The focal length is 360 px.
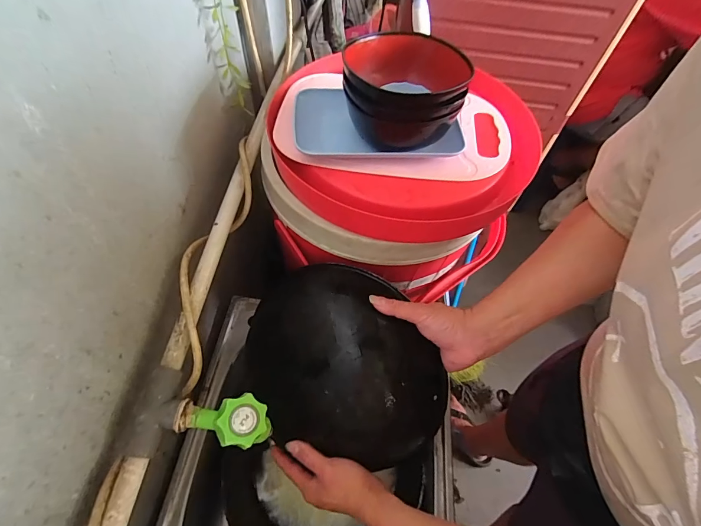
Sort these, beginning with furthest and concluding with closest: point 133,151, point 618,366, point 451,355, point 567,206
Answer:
point 567,206 > point 451,355 > point 133,151 > point 618,366

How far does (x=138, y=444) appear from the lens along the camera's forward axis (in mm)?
352

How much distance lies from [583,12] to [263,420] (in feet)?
2.530

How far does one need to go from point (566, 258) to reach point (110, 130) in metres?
0.493

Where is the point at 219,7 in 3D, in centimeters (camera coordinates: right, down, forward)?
(-17.6, -34.2, 47.8)

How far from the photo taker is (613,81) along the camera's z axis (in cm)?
125.5

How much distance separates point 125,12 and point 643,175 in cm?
51.8

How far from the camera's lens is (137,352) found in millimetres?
413

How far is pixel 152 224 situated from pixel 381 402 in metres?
0.348

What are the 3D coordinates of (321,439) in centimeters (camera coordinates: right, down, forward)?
(-3.6, 22.1, 44.8)

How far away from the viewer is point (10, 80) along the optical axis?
0.239 meters

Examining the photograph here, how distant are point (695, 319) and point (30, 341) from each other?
462 millimetres

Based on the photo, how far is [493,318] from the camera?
41.8cm

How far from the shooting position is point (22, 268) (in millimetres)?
259

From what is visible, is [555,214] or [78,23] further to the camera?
[555,214]

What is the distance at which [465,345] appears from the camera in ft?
1.354

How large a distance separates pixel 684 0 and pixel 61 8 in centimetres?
133.8

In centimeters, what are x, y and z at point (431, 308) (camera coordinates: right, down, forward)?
(9.6, 5.5, 42.7)

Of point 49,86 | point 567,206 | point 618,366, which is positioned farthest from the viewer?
point 567,206

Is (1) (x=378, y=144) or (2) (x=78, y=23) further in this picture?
(1) (x=378, y=144)

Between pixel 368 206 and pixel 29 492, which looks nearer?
pixel 29 492

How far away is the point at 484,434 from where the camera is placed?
42.98 inches

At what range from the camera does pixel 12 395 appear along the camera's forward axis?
0.262 meters
